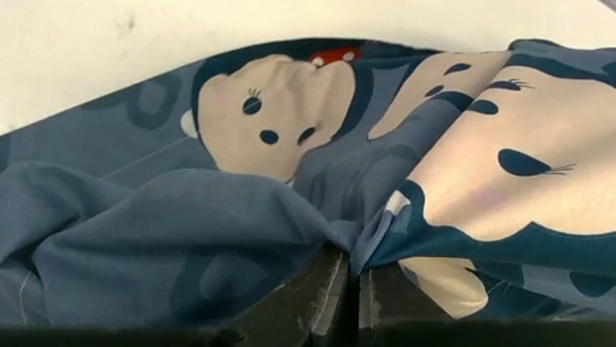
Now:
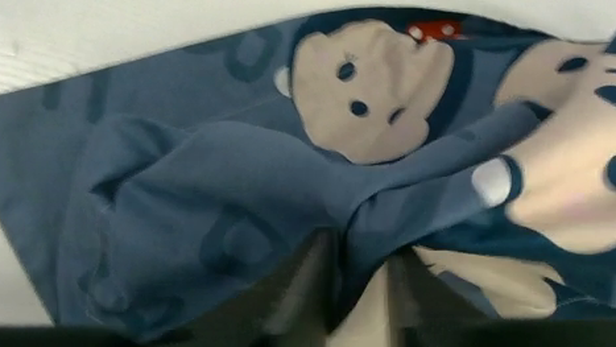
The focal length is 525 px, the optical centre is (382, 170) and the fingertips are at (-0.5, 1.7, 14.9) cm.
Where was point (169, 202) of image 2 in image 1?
[114, 257]
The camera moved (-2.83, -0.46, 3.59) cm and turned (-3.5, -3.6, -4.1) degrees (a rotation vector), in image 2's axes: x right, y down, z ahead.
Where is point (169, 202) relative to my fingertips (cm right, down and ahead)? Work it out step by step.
Same point in image 1: (114, 257)
Lens distortion: too large to triangulate
Depth ≈ 22.3 cm
Right of the camera = (x - centre x) · depth / focal length = (169 - 382) · 22.3 / 525 = -9.0 cm
Down from the camera = (y - centre y) · depth / focal length = (202 - 170) · 22.3 / 525 = 1.4 cm
Offset = (right, down, depth) - fingertips = (-9.0, 1.4, 22.3) - (-0.5, 1.7, 14.9) = (-8.5, -0.3, 7.4) cm
If I closed now, would that point be between the fingertips? no
